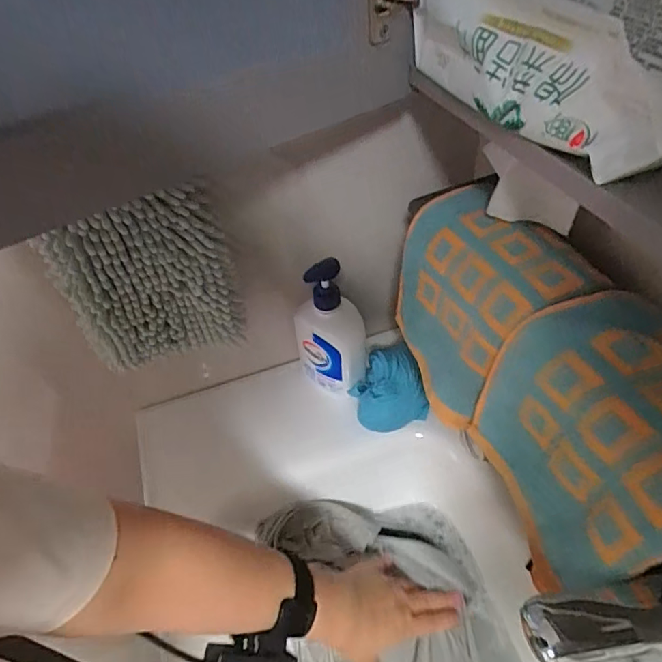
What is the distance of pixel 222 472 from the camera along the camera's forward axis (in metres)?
0.614

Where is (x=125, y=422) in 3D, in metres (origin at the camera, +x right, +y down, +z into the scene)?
(-0.263, 0.117, 0.625)

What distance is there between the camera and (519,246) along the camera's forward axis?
1.312ft

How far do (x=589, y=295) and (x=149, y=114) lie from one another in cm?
37.1

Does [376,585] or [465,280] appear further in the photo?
[376,585]

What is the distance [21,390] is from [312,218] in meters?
0.394

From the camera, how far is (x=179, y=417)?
0.639m

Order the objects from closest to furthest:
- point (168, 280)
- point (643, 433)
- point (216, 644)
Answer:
point (643, 433), point (216, 644), point (168, 280)

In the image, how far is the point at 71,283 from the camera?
429mm

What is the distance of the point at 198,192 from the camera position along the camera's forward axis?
0.423 m

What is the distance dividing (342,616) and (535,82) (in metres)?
0.423

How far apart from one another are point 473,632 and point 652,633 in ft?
0.886

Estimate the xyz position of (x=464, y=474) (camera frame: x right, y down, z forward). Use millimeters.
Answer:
(162, 175, 592)

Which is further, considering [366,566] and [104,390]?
[104,390]

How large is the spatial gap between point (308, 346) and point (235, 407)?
0.146 metres

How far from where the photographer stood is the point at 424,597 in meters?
0.514

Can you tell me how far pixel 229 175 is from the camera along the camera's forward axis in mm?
501

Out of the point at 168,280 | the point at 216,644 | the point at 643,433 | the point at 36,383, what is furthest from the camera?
the point at 36,383

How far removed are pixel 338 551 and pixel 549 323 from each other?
1.204 feet

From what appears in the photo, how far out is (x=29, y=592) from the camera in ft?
0.797

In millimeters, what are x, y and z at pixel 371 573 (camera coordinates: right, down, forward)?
(41, 245, 492)

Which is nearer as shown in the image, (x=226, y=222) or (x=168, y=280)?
(x=168, y=280)

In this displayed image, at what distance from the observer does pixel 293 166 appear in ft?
1.594
